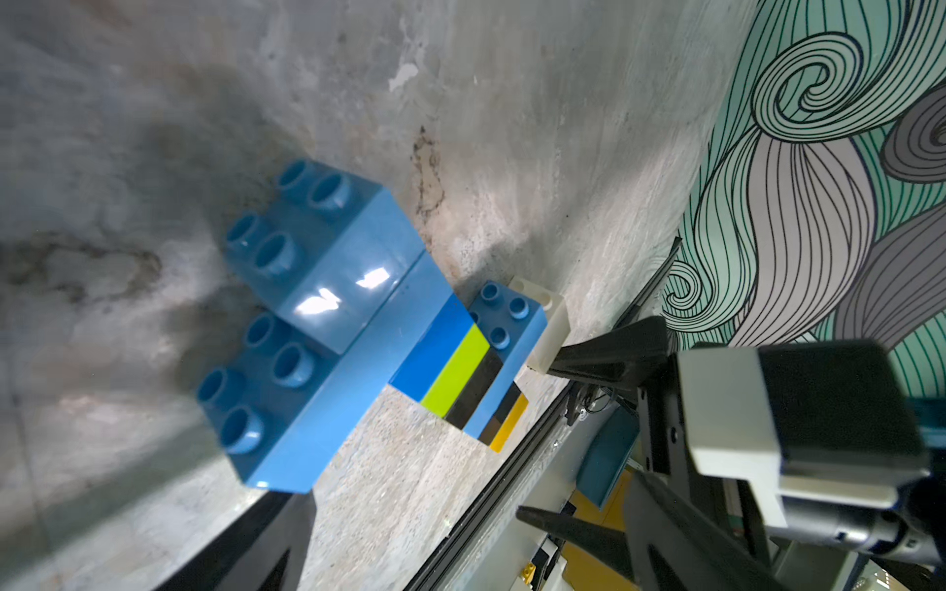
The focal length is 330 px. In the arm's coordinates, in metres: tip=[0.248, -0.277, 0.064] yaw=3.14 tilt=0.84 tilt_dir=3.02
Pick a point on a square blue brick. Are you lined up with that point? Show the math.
Square blue brick: pixel (287, 401)
Where the gripper would land if lowered straight down: (358, 385)
Error right in the picture ≈ -0.029 m
Error up in the picture ≈ 0.036 m (measured in the arm's xy plane; from this camera angle, the point appears below the landing spot)
Picture right, in the arm's axes = (cos(yaw), sin(yaw)) = (cos(3.14), sin(3.14)) = (-1.000, 0.002)
Picture up, in the arm's axes = (-sin(yaw), cos(yaw)) = (-0.002, -1.000)
Move = error right × picture right + error up × picture up = -0.029 × (-1.000, 0.002) + 0.036 × (-0.002, -1.000) = (0.029, -0.036) m
New position = tip + move = (0.248, -0.277) + (0.029, -0.036) = (0.277, -0.313) m
Distance to move = √(0.029² + (-0.036)²) = 0.046 m
Lined up (within 0.02 m)? 0.046 ≥ 0.02, so no
